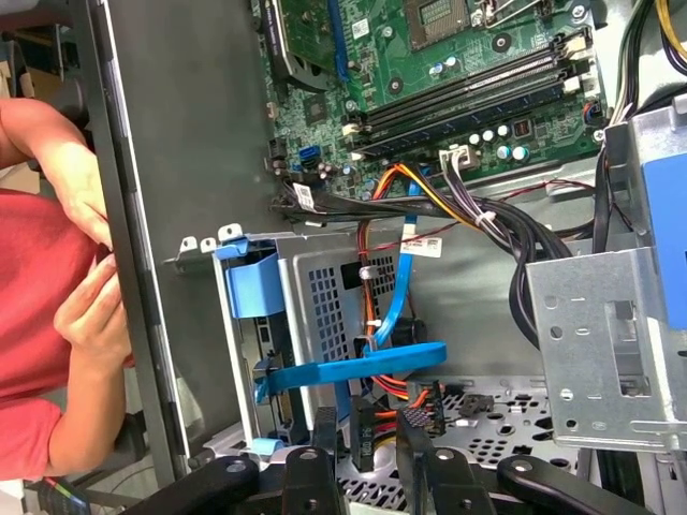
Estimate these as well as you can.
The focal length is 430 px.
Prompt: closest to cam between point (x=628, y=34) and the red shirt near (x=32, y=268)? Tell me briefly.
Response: point (x=628, y=34)

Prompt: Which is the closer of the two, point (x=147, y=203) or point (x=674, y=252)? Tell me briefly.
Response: The nearer one is point (x=674, y=252).

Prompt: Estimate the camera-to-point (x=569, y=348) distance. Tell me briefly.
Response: Roughly 13.4 centimetres.

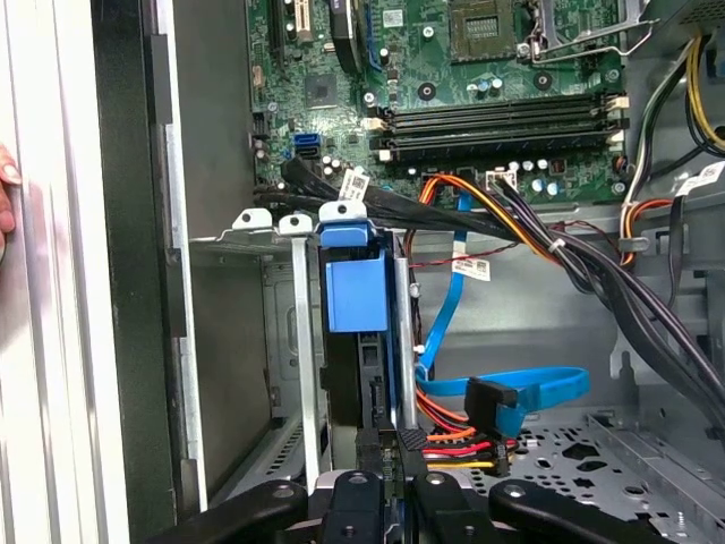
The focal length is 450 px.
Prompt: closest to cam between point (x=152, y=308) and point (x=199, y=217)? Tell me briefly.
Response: point (x=152, y=308)

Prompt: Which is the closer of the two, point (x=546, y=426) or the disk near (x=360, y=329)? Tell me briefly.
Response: The nearer one is the disk near (x=360, y=329).

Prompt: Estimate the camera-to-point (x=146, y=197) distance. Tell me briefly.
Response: Roughly 15.5 centimetres.

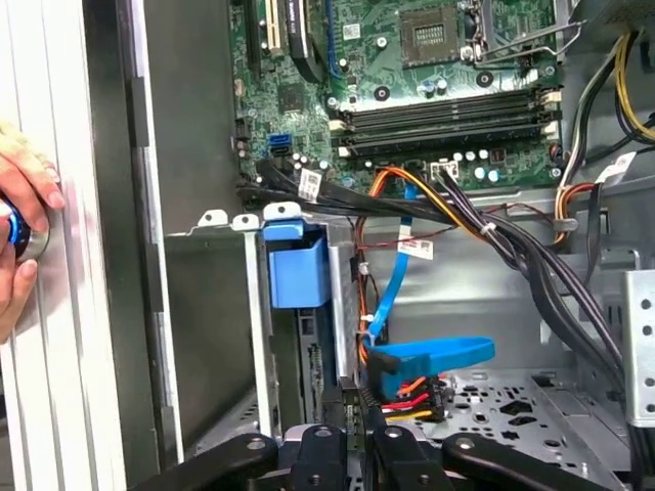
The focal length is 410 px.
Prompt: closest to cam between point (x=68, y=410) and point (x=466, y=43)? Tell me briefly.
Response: point (x=466, y=43)

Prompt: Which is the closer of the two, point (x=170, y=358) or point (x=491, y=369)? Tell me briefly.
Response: The nearer one is point (x=170, y=358).

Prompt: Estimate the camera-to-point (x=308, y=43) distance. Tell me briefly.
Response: Roughly 25.9 centimetres.

